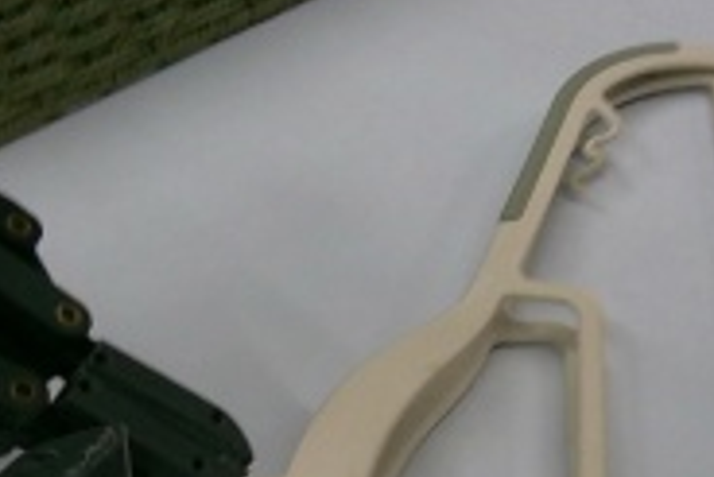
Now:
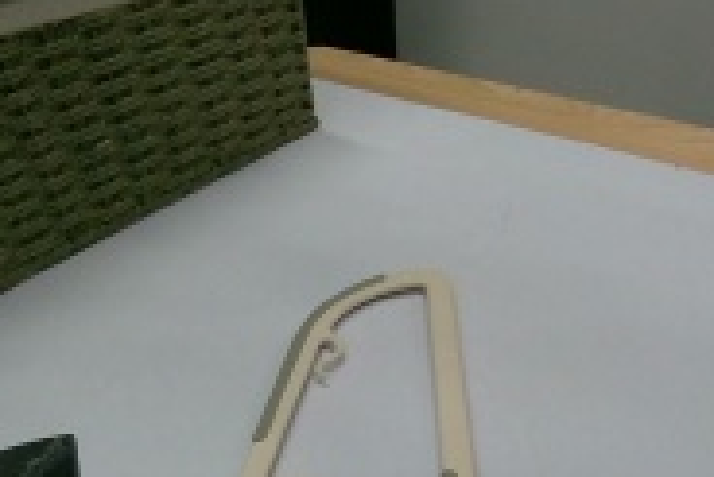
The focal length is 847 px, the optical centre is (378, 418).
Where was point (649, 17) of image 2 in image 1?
out of view
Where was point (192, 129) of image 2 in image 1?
out of view
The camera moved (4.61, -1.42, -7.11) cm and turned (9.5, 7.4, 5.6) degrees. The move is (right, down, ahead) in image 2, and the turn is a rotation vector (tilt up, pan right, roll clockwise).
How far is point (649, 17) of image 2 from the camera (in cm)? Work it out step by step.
In image 1: out of view, so can't triangulate
Depth by eye ≈ 144.5 cm
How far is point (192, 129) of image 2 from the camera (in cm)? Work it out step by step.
In image 1: out of view, so can't triangulate
Depth by eye ≈ 48.6 cm
